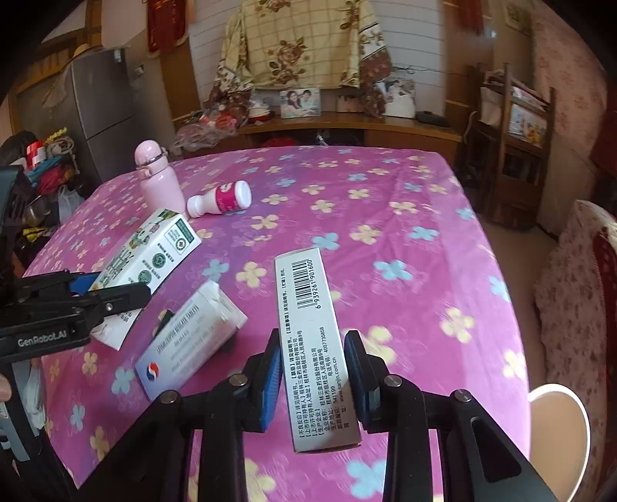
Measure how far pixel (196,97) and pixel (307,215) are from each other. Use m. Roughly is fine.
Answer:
Close to 1.78 m.
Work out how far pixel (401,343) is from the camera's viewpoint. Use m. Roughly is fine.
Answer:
I'd say 0.20 m.
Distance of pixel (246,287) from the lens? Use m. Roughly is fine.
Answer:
It's roughly 0.26 m from the lens.
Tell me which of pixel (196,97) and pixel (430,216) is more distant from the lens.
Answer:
My answer is pixel (196,97).
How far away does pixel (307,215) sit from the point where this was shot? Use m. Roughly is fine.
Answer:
Close to 0.35 m.
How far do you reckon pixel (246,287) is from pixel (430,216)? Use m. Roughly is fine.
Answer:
Estimated: 0.29 m.
